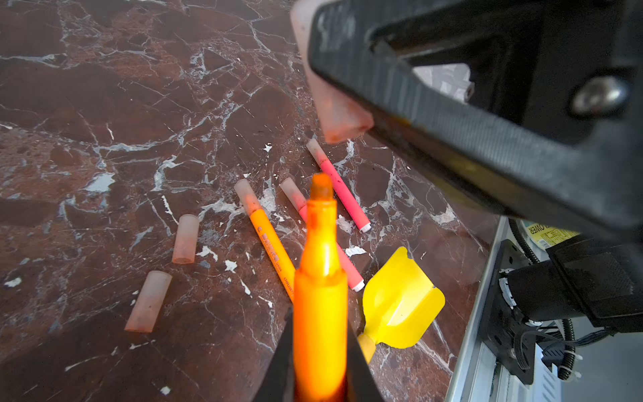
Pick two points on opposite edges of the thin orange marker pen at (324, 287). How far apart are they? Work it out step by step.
Actual size ~ 1.4 cm
Edge pixels: (294, 287), (347, 287)
Size in pixels = 347 - 294 = 53 px
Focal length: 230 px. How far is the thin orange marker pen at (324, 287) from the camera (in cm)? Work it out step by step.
Distance from the camera = focal length * actual size / size in pixels = 230 * 1.4 / 53 = 6.1 cm
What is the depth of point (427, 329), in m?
0.25
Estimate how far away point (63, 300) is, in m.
0.15
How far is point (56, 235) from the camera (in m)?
0.16
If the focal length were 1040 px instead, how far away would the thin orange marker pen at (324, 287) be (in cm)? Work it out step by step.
Distance from the camera = focal length * actual size / size in pixels = 1040 * 1.4 / 53 = 27.5 cm
